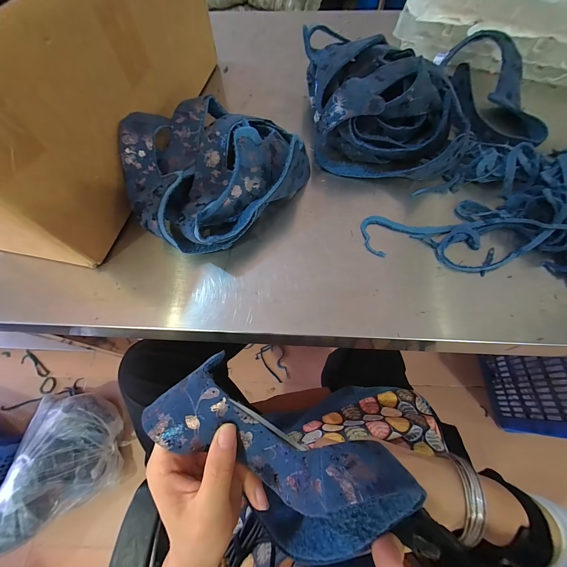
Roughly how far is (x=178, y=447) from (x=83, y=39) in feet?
1.25

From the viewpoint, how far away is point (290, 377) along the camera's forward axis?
1059 millimetres

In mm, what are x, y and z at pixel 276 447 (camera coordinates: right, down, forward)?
(-5, 112, 173)

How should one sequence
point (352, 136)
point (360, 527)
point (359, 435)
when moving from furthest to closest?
point (359, 435)
point (352, 136)
point (360, 527)

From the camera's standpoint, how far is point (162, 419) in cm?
17.8

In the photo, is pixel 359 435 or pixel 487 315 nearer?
pixel 487 315

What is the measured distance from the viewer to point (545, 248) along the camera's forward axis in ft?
1.05

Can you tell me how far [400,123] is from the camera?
39.5cm

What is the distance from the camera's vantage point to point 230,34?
0.59 meters

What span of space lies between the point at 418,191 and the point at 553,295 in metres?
0.20

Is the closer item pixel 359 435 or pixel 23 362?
pixel 359 435

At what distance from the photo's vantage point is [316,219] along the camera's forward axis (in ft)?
1.15

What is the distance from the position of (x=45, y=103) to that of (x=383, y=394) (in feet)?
2.06

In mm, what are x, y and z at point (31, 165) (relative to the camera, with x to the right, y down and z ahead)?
(-224, -105, 225)

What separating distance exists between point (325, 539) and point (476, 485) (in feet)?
0.45

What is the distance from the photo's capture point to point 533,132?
40.8 centimetres

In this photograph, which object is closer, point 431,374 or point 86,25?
point 86,25

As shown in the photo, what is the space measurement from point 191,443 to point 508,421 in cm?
132.0

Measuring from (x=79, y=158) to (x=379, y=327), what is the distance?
0.37 m

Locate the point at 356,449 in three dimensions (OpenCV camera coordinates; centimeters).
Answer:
(4.1, 9.4, 14.3)

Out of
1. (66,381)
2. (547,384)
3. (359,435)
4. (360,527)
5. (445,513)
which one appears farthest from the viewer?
(66,381)

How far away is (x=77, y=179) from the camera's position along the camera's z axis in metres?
0.27

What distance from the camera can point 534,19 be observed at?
441mm
